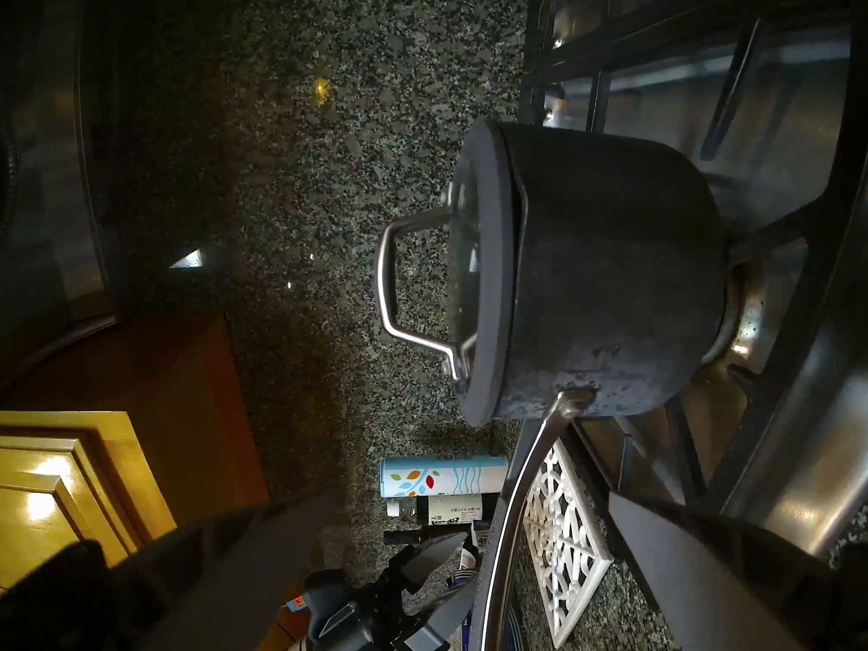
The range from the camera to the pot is 148 mm.
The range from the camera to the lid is 148 mm.
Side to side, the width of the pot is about 160 mm.
